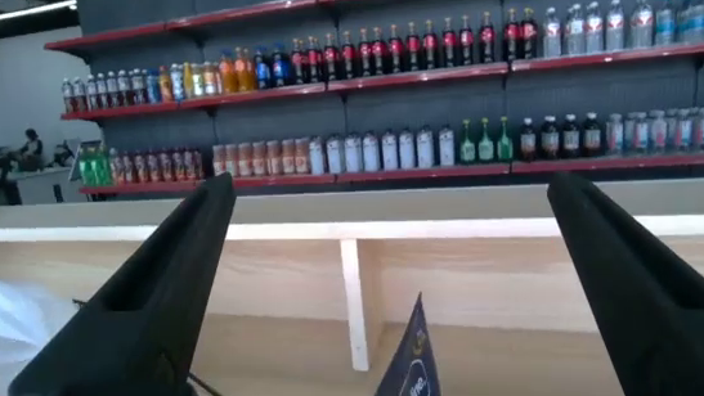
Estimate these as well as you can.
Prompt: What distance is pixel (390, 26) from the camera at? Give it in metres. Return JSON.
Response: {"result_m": 1.841}

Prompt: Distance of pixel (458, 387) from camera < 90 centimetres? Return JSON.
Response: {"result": true}

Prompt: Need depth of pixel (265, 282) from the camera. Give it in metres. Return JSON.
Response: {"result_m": 0.543}

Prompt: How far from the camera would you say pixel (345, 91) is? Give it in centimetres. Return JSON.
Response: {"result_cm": 204.7}

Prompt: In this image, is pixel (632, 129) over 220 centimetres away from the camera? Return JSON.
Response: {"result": false}

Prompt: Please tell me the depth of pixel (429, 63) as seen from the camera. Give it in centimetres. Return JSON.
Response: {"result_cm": 178.2}

